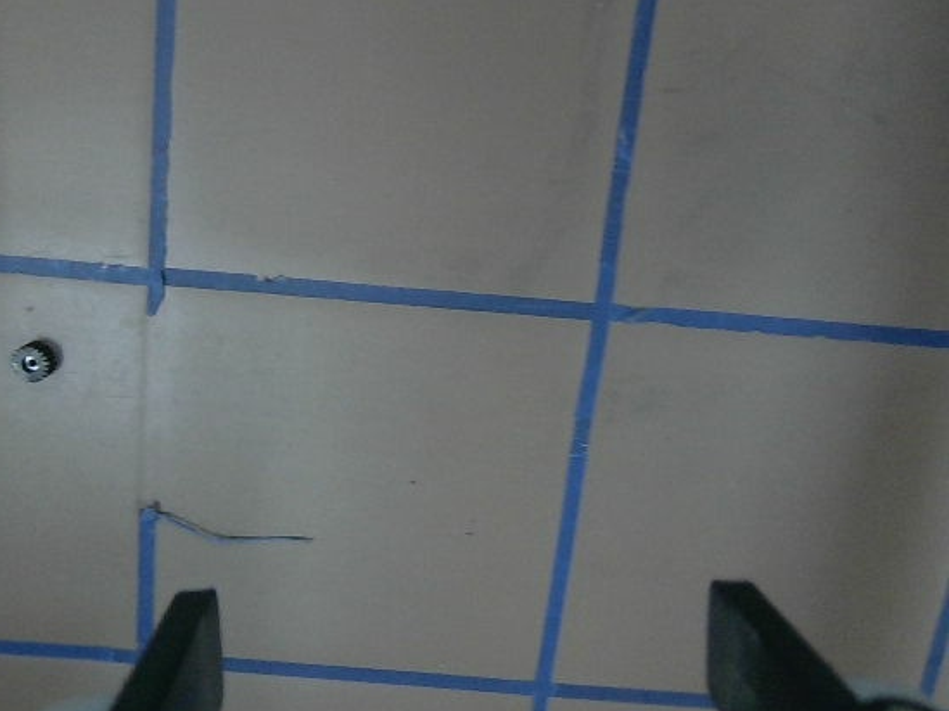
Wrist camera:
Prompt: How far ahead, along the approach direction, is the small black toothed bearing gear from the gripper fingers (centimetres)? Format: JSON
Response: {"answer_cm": 28.7}

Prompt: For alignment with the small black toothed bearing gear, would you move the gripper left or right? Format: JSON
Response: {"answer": "left"}

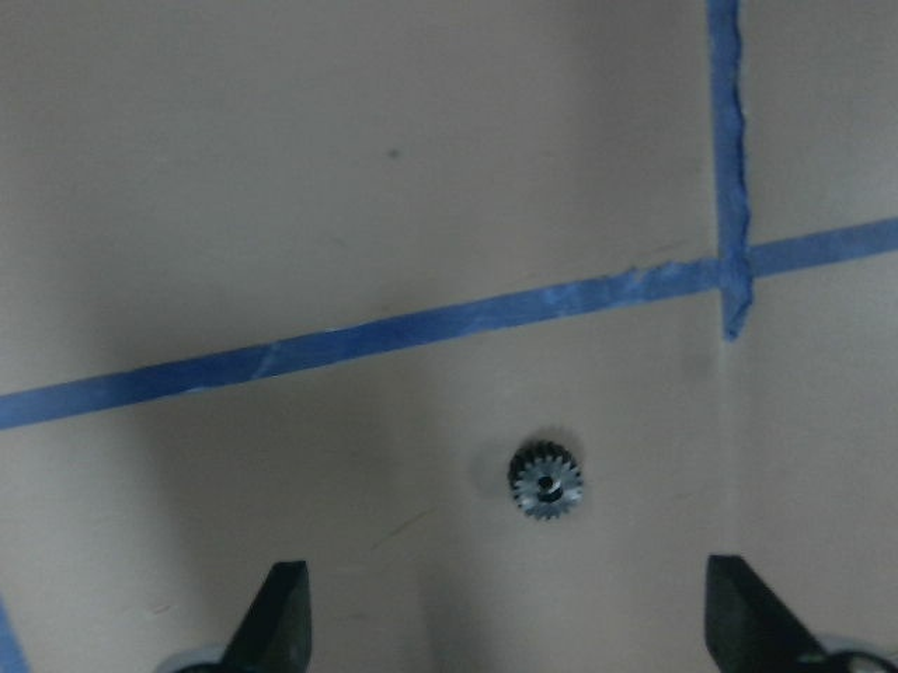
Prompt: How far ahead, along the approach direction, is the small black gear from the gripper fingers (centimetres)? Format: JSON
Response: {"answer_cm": 3.5}

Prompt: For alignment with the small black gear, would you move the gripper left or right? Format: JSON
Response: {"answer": "right"}

